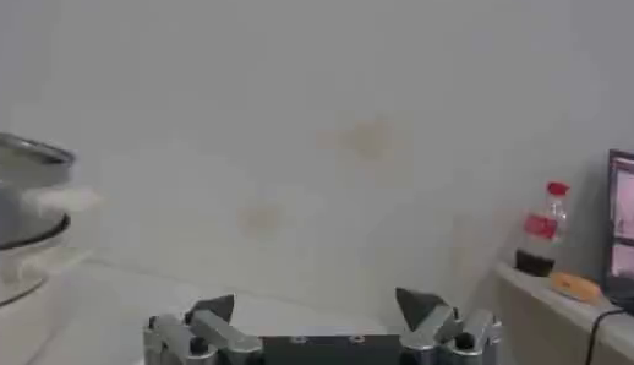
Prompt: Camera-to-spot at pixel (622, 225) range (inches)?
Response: 28 in

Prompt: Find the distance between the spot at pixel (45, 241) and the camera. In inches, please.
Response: 14 in

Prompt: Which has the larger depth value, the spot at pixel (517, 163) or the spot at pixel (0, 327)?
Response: the spot at pixel (517, 163)

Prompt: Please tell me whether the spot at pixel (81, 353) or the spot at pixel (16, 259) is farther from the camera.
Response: the spot at pixel (81, 353)

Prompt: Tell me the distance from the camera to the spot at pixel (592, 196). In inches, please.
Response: 29 in

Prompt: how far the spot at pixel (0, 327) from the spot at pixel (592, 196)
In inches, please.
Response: 35 in

